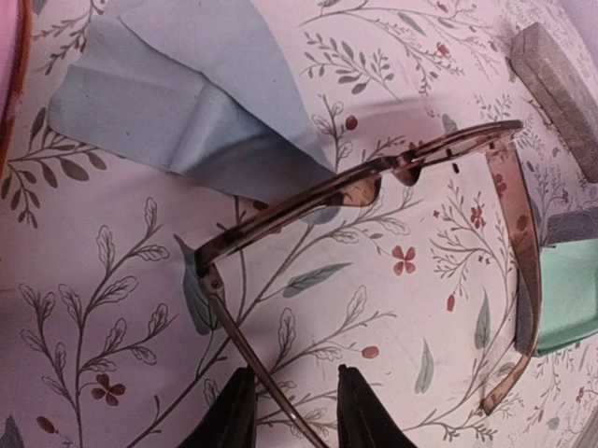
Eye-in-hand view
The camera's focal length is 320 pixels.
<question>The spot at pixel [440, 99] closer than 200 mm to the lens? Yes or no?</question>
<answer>Yes.</answer>
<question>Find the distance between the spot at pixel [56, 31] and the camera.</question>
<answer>98 mm.</answer>
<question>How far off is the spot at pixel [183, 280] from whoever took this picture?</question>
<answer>103 mm.</answer>
